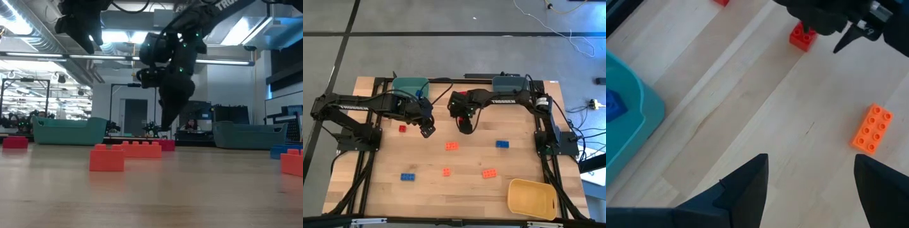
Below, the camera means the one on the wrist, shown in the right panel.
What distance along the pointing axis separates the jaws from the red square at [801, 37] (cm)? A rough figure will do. Around 25cm.
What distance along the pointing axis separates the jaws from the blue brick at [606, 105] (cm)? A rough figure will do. Around 18cm.
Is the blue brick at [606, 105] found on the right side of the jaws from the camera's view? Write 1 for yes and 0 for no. 0
